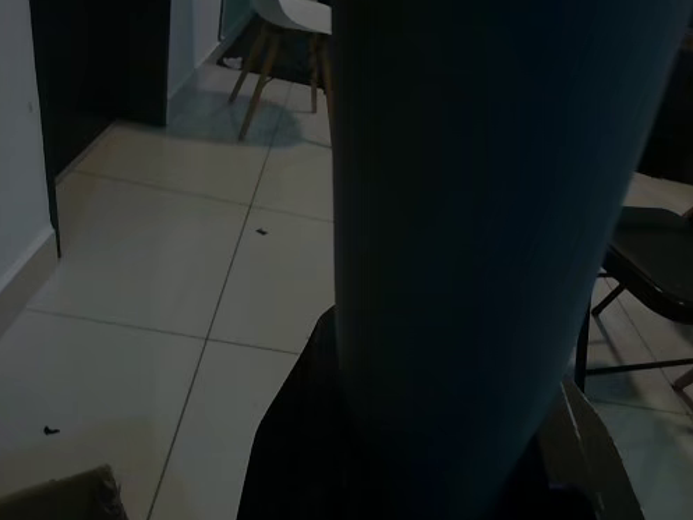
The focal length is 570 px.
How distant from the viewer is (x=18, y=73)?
0.952m

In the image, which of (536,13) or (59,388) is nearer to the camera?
(536,13)

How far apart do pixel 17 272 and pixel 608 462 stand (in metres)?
1.163

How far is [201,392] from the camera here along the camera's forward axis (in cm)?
101.9

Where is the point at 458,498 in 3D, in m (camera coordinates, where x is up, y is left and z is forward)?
(-0.028, -0.013, 0.065)

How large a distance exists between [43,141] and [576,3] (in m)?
1.195

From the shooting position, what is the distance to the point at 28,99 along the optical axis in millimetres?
992

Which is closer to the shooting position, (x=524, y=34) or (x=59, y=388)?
(x=524, y=34)

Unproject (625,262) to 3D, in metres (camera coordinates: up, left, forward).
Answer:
(-0.005, -0.501, 0.988)

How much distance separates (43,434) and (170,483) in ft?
0.689

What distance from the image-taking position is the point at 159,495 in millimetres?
854

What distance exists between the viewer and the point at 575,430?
6.5 cm

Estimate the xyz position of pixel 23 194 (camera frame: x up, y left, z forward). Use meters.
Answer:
(0.116, 0.569, 1.036)

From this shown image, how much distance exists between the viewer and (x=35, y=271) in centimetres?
111.9

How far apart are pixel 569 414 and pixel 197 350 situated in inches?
42.77

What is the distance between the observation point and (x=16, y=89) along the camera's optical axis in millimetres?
951

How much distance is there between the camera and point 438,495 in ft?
0.214

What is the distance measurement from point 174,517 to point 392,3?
3.002 feet

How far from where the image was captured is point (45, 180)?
1.108 m

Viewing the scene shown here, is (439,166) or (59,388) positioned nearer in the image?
(439,166)
